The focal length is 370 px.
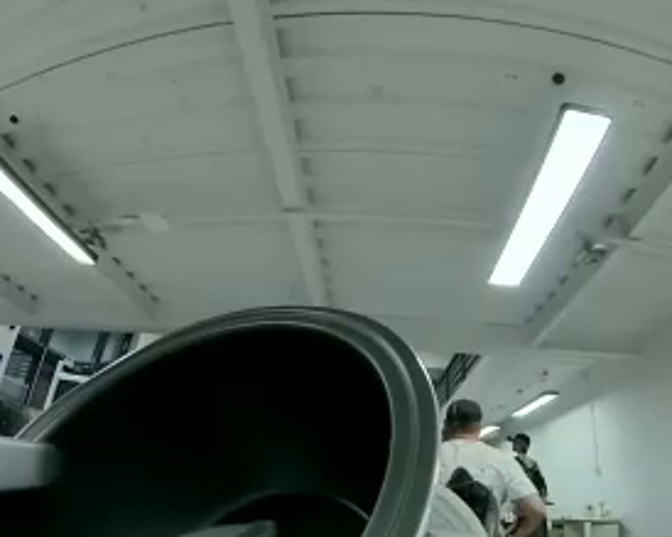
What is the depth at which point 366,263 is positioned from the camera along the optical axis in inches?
115.09

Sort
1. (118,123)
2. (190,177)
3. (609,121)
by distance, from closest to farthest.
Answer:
(609,121)
(118,123)
(190,177)

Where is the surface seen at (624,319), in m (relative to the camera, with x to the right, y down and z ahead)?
(2.732, 0.374, 2.961)

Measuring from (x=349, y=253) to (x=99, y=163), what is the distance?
1859 mm

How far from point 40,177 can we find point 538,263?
373.1cm

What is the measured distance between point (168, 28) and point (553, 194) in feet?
6.194

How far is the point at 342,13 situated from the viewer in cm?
147.3

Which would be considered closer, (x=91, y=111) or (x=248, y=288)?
(x=91, y=111)

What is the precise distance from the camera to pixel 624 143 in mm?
1676

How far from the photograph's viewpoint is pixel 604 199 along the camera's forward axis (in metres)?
2.006

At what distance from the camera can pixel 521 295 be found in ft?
9.793

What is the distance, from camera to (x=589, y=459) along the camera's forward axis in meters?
3.456

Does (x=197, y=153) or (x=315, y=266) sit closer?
(x=197, y=153)

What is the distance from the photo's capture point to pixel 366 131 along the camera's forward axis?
1.954 m

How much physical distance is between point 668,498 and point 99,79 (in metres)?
5.128

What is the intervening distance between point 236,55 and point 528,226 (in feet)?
5.269

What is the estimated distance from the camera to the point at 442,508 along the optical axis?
35.8 cm

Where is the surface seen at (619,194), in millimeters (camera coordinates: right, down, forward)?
(1687, -513, 1942)

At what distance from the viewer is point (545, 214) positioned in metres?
1.643

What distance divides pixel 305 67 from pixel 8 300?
4498 millimetres

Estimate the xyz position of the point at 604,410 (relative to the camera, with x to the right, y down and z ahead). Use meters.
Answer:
(3.117, 1.504, 3.460)

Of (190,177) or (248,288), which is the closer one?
(190,177)

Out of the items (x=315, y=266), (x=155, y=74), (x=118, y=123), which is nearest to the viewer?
(x=155, y=74)
